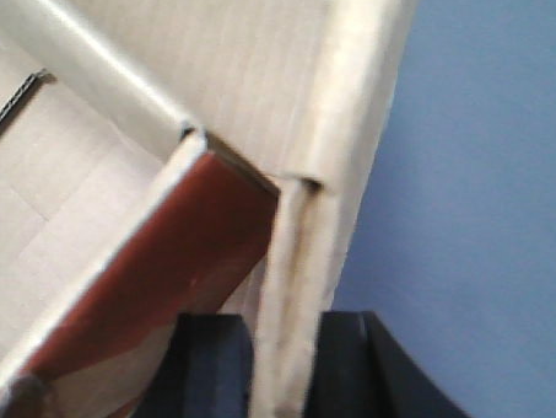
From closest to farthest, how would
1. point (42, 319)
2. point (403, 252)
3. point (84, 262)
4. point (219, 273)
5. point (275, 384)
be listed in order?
point (275, 384) < point (42, 319) < point (219, 273) < point (84, 262) < point (403, 252)

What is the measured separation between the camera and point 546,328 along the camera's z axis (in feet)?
1.587

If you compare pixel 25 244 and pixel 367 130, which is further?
pixel 25 244

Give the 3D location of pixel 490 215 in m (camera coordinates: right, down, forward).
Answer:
(0.189, 0.006, 0.542)

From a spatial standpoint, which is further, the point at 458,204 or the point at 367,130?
the point at 458,204

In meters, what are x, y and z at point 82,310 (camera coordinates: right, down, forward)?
(-0.036, 0.019, 0.112)

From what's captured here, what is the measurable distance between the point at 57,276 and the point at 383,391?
0.230 meters

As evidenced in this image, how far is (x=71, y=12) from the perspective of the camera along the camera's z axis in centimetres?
14.0

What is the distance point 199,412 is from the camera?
85mm

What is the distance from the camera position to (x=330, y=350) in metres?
0.096

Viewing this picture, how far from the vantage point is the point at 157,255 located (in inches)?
4.74

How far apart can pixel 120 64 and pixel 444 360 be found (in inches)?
16.51

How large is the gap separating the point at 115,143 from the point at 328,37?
226 mm

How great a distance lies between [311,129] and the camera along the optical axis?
0.085m

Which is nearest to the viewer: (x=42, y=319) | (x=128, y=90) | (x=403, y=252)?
(x=42, y=319)

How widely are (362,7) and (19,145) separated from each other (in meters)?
0.258

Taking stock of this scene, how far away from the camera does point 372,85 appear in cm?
8.7

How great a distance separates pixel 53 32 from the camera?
0.476 feet

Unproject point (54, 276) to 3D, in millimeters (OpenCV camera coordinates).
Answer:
(-104, 31, 284)

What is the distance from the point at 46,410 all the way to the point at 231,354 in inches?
2.22

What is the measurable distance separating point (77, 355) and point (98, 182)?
0.594ft

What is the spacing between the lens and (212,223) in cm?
13.2

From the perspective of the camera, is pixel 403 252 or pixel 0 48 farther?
pixel 403 252
